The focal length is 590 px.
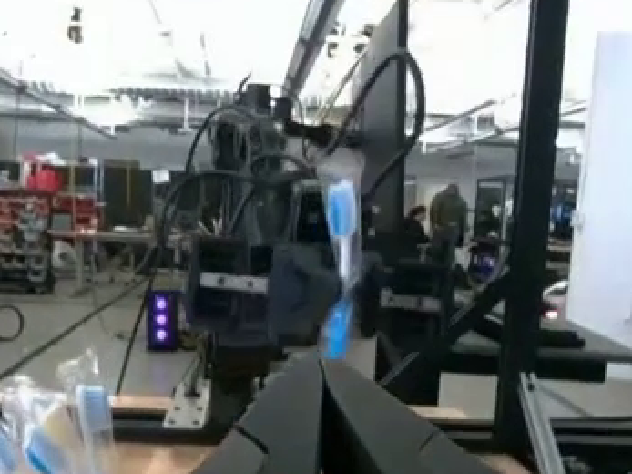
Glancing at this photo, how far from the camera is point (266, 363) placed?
2.404ft

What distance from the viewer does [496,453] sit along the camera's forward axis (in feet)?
2.399

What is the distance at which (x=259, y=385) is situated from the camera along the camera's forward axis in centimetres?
75.6

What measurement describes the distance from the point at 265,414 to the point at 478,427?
2.497ft

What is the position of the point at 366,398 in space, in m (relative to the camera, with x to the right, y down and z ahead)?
(0.007, 0.024, 0.086)

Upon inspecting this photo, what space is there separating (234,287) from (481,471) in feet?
1.133

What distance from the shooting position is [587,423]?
2.638 feet

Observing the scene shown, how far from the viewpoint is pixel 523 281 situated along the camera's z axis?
72.4cm

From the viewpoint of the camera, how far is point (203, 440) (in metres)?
0.701

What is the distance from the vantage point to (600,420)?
815 millimetres

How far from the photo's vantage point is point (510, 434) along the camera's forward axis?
0.732 meters

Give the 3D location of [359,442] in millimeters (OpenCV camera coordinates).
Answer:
(5, 26, 74)

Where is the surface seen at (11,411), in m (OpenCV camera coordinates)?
(-0.170, 0.097, 0.309)

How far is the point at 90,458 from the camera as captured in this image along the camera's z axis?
323 mm
